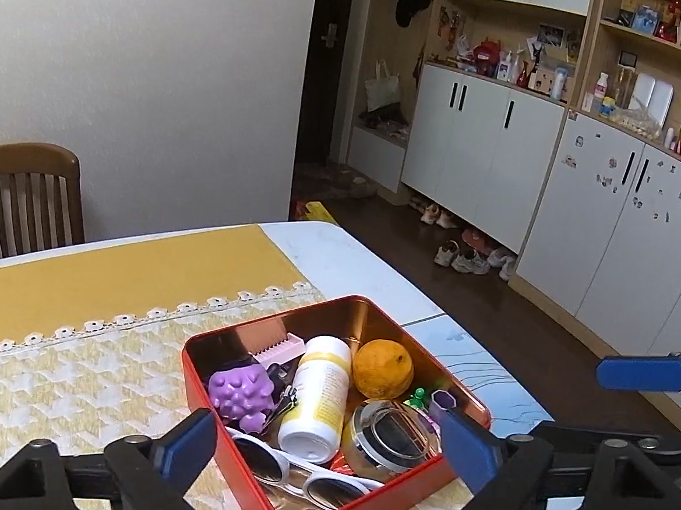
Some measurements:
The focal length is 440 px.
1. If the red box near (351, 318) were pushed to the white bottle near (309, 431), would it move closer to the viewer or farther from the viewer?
Closer
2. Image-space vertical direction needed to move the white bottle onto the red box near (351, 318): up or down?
Up
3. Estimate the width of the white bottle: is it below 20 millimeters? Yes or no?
No
